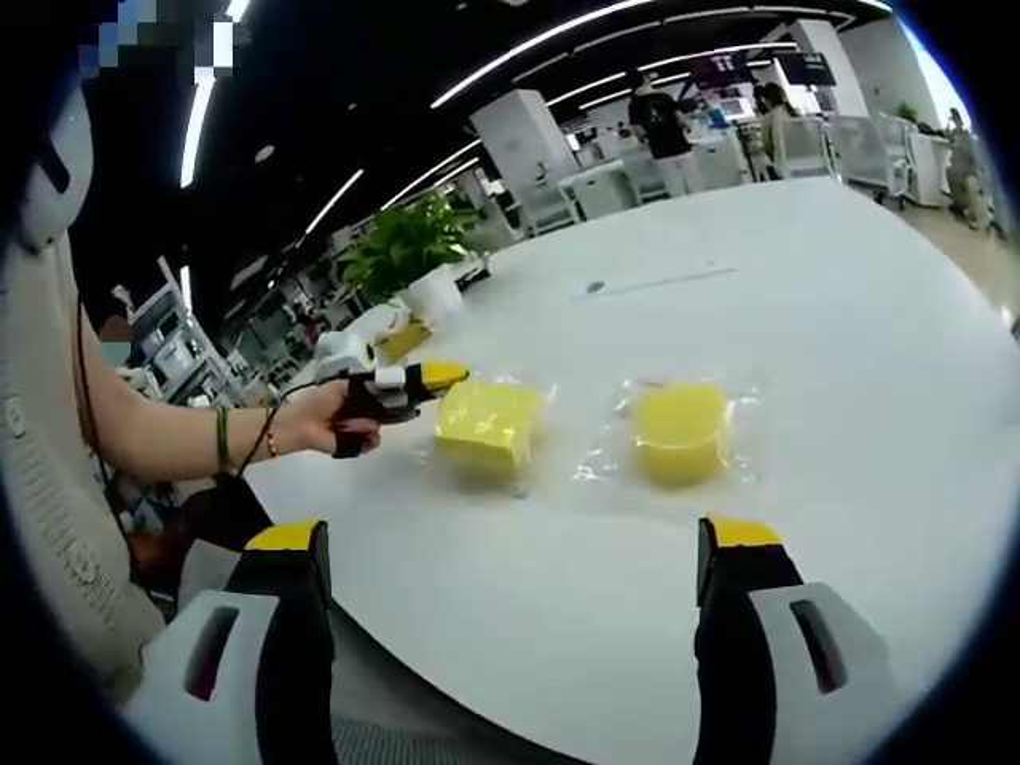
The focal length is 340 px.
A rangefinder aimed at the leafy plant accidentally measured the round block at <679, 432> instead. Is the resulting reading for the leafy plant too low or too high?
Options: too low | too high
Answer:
too low
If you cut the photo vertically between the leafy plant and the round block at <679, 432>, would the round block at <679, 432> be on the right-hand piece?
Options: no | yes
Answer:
yes
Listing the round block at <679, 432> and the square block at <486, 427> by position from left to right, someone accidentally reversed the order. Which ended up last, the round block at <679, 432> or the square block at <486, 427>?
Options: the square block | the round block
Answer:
the square block
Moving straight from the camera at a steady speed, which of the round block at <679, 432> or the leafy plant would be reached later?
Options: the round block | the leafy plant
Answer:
the leafy plant
